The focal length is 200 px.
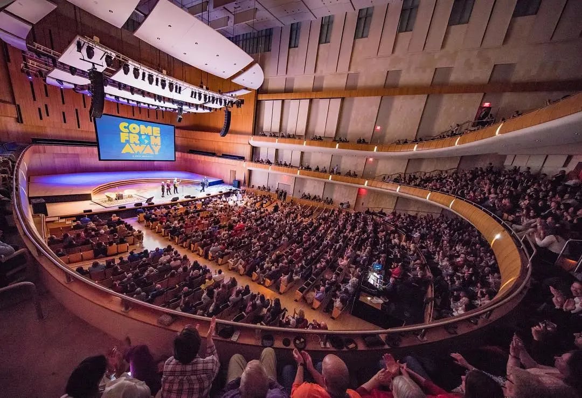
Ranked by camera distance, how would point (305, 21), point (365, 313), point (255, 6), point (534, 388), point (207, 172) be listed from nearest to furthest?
point (534, 388) < point (365, 313) < point (255, 6) < point (305, 21) < point (207, 172)

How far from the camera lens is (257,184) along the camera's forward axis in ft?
68.2

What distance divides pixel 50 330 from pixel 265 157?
1906 cm

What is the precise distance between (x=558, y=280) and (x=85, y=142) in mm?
23213

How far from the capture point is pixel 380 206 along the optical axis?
15.8 meters

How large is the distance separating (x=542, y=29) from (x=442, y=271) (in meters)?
13.8

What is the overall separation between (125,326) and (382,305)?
5884mm

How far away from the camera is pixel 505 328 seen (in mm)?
2756

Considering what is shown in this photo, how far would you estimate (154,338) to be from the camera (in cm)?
240

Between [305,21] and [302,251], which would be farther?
[305,21]

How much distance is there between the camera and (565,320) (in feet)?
8.86

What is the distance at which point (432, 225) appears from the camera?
10492 mm

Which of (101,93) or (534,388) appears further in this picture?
(101,93)

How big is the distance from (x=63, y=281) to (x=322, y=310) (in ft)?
18.3

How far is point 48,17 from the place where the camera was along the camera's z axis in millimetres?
12031

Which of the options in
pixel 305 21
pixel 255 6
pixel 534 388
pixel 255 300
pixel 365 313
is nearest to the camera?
pixel 534 388

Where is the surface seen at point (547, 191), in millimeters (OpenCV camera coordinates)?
(7439, -211, 5949)

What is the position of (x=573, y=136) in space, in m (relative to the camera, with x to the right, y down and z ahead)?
(7.84, -1.74, 5.69)

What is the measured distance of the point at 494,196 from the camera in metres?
6.99

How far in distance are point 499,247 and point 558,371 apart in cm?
495

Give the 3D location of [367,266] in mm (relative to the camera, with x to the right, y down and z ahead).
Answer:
(2893, 2545, 7773)

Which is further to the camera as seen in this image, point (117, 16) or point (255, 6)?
point (255, 6)

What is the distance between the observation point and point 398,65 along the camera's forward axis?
46.4 feet
